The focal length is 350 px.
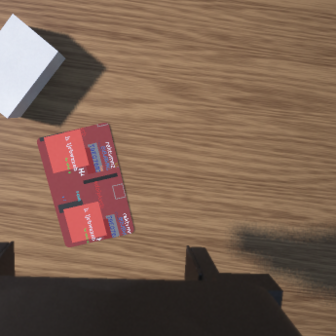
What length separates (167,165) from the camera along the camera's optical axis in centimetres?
26.1

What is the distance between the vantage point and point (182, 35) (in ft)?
0.814

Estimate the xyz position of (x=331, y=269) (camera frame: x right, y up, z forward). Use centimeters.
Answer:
(12.7, -8.0, 29.2)

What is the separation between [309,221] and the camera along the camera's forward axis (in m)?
0.283

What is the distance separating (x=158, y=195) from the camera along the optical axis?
26.4 cm

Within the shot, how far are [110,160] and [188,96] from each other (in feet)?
0.238

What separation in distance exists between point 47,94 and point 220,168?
0.448ft

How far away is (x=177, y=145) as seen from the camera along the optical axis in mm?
260

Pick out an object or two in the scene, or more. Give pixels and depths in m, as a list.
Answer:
- card [86,184]: 0.255 m
- block [14,68]: 0.209 m

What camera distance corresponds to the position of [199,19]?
0.813 feet

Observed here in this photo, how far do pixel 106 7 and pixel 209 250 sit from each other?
19.4cm

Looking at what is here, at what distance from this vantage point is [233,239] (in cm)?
27.7

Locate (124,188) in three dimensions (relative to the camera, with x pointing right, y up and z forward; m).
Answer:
(-0.032, -0.015, 0.260)

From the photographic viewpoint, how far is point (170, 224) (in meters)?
0.269
